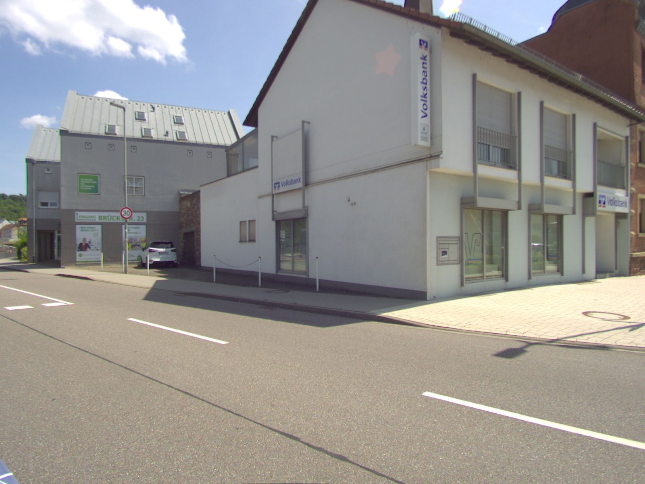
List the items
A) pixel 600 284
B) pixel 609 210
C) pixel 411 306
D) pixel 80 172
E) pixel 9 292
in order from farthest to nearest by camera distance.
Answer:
pixel 80 172 → pixel 609 210 → pixel 600 284 → pixel 9 292 → pixel 411 306

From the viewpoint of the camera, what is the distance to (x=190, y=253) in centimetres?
2617

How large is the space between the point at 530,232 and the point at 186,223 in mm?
20015

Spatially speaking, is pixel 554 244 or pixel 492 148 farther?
pixel 554 244

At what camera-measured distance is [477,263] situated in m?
11.8

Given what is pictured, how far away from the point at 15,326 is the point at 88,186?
21223mm

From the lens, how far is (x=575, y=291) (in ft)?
38.3

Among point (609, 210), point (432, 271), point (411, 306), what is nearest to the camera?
point (411, 306)

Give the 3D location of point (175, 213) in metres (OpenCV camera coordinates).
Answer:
(-10.37, -1.93, 27.47)

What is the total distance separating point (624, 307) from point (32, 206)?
38.8 m

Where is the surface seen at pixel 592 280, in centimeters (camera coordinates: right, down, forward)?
(965, 134, 1530)

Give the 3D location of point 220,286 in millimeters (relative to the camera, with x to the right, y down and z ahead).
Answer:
(-3734, 1555, 14353)

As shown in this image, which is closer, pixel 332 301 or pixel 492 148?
pixel 332 301

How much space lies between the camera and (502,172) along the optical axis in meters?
11.0

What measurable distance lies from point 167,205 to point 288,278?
53.2ft

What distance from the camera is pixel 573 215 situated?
1427 cm

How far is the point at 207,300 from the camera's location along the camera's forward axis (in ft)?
37.1

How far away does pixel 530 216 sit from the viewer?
1259 centimetres

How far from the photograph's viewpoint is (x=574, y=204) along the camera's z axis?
575 inches

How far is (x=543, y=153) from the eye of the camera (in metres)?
12.3

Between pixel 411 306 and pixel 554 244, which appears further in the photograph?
pixel 554 244

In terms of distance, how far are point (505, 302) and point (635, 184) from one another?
475 inches

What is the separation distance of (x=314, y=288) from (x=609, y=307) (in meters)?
7.57
